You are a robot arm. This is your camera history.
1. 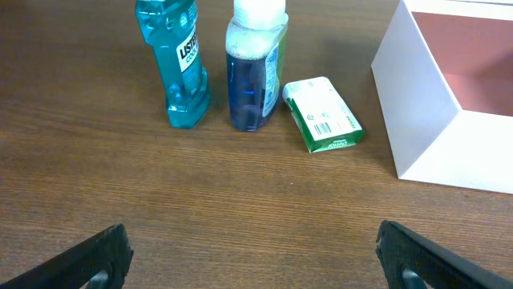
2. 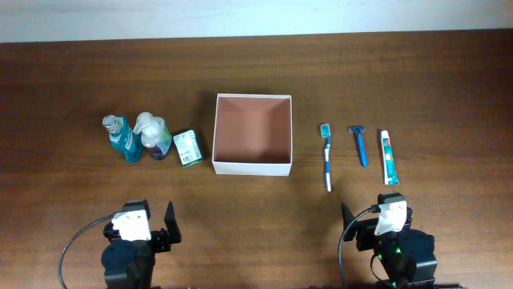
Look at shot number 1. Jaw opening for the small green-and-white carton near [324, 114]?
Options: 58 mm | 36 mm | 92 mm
58 mm
